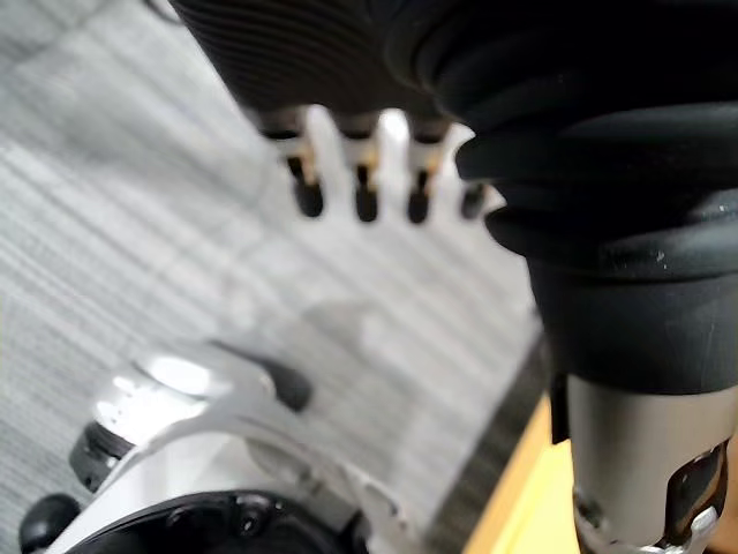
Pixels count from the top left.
i need the depth for point 438,442
Answer in centimetres. No need to be exact. Digits only.

62

How far away does point 305,150 sit from the point where this was shot (centimetres)? No need to be exact. Digits only.

13

Give me the depth of point 183,484. Answer in centimetres. No need to be exact. Digits only.

16

Need the camera-distance difference: point 482,495 minus point 247,72. Answer in centimetres. No need to be exact. Digits only.

55

I'd like to know which is nearer the camera: point 175,306 or point 632,449.

point 632,449

Q: distance between point 438,442 and point 183,484 (centimetres)? No need to be exact. Digits only.

53

What's the 3D distance point 482,495 to point 632,449 (centimetres)? No need to be exact. Digits only.

67

What is the true 3D distance from point 305,150 to point 175,306 (centimetres)? No need to be exact. Digits only.

48

